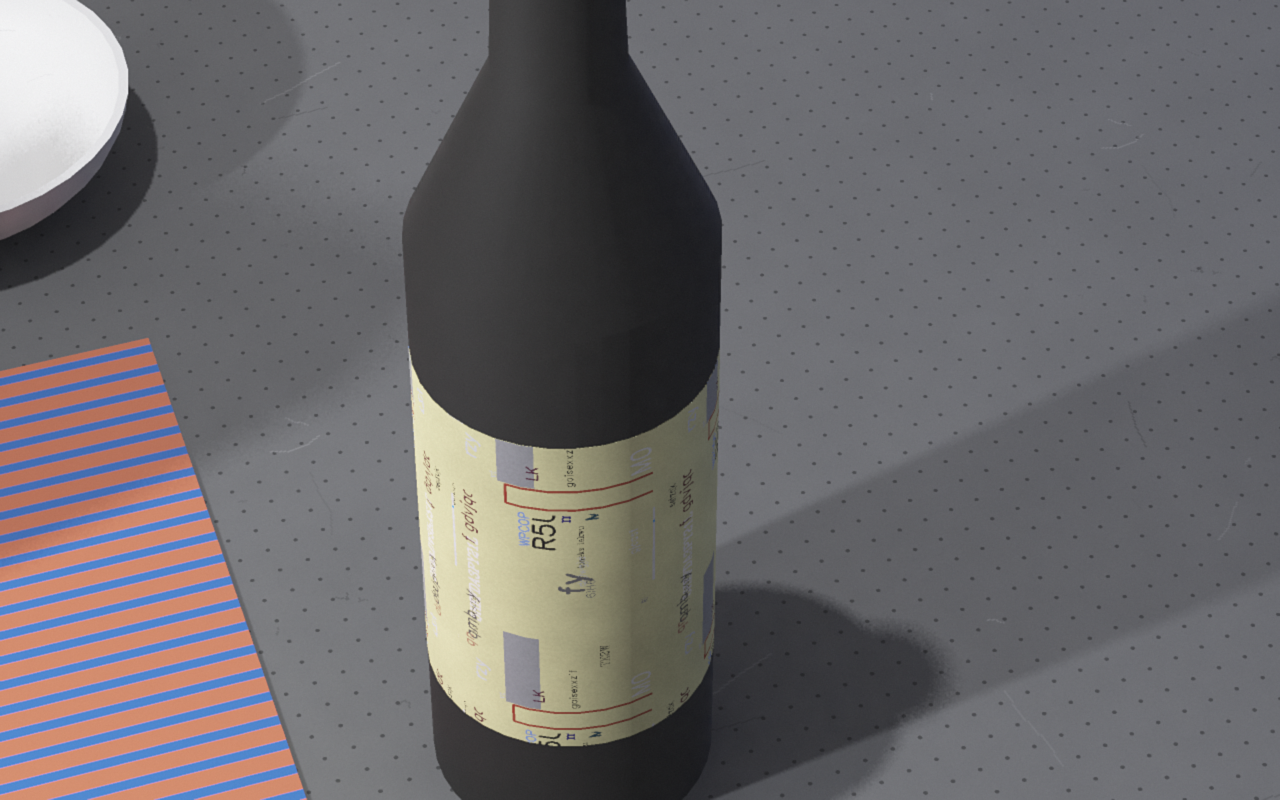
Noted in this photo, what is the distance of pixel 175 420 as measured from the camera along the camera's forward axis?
1079 mm

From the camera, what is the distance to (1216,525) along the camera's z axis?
105.0 centimetres

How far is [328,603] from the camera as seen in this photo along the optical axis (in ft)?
3.377

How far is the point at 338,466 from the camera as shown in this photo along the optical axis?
1.067 m

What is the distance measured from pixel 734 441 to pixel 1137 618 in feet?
0.432

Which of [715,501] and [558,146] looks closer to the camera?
[558,146]

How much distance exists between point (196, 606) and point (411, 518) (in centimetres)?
6.8

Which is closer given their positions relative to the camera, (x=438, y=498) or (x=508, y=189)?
(x=508, y=189)

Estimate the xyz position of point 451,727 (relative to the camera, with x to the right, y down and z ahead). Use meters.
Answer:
(-0.050, 0.086, 0.961)

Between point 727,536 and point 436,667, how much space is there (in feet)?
0.413

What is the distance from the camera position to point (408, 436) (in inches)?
42.35

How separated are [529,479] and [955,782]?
179mm

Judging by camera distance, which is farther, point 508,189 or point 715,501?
point 715,501

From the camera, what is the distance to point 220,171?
1159 millimetres

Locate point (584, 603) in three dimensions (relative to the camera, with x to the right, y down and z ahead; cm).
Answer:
(-1.4, 5.0, 90.2)

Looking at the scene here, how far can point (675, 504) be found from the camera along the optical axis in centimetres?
89.3

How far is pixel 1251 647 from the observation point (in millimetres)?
1018

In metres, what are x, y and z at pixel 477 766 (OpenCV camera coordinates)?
(-0.043, 0.097, 0.961)

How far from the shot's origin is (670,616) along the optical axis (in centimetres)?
92.1

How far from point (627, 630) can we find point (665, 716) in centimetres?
4.3

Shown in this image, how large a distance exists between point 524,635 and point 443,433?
0.064m
